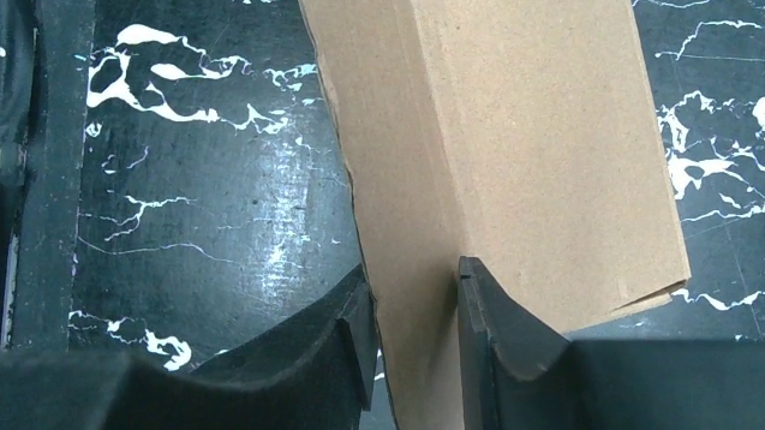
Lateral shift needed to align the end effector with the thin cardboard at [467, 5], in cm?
Right by 1.6 cm.

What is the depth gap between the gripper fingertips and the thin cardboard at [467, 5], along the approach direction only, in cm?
~7.0 cm.

